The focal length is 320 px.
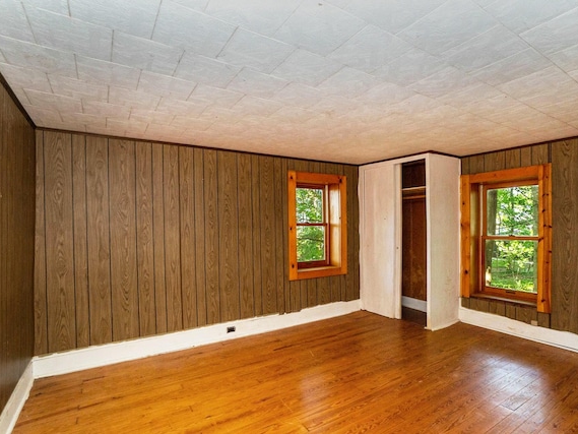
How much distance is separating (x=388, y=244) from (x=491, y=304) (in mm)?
1534

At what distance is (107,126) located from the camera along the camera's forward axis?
310cm

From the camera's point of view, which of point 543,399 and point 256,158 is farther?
point 256,158

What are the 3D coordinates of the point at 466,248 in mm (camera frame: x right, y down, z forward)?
(2503, 443, 4421)

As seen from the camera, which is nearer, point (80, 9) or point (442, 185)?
point (80, 9)

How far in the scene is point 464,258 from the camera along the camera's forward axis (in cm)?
444

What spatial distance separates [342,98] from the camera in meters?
2.36

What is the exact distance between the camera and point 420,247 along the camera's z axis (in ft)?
17.5

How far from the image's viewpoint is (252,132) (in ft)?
10.9

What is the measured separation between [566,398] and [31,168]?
4.98 meters

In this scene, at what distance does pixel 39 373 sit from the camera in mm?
3092

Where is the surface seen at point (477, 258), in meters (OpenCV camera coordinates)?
(2.72, 0.60, 4.51)

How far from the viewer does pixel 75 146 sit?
3.29m

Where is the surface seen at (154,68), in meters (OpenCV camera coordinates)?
(-0.80, -0.88, 1.94)

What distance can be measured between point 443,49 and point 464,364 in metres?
2.97

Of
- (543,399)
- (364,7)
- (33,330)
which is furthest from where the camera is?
(33,330)

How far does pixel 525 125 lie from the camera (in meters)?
3.02

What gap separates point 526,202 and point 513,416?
2.73 metres

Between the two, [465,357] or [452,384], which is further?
[465,357]

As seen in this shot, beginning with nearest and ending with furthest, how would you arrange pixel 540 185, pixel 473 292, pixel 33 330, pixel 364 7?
1. pixel 364 7
2. pixel 33 330
3. pixel 540 185
4. pixel 473 292

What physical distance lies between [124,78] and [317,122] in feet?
5.18

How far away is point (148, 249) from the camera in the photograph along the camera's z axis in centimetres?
363

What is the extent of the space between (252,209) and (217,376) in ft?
6.64
